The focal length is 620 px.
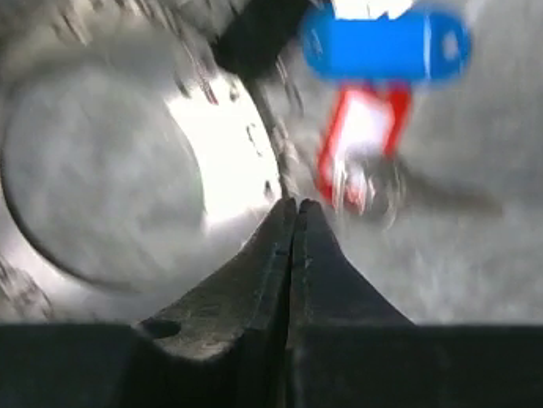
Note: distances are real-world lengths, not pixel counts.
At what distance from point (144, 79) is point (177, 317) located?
0.14 m

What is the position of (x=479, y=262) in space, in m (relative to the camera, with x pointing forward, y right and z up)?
(0.198, 0.067, -0.019)

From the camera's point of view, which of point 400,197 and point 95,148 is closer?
point 400,197

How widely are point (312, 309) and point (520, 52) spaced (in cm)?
12.2

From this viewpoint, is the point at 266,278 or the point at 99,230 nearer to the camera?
the point at 266,278

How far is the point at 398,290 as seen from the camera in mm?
210

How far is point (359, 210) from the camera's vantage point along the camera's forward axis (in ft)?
0.67

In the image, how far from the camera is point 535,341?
1.32 inches

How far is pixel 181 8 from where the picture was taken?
0.20 meters

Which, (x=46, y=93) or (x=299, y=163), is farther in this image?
(x=46, y=93)

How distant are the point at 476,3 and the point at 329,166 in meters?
0.07

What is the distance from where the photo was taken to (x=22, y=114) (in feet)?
0.76

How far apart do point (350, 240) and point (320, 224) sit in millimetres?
83

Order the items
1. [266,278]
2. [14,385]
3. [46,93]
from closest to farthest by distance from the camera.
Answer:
[14,385]
[266,278]
[46,93]

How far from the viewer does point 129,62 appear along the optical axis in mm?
210

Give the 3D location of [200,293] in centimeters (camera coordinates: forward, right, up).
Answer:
(9.3, -1.0, -1.3)

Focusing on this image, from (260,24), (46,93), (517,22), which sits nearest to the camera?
(517,22)

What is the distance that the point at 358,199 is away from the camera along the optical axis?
0.663ft

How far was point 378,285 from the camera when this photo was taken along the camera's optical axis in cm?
21.2

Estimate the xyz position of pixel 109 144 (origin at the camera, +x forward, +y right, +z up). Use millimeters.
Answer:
(224, -57, 22)

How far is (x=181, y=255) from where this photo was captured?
23.3 cm

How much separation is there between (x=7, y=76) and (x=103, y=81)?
3.9 cm

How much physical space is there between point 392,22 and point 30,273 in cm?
17.5
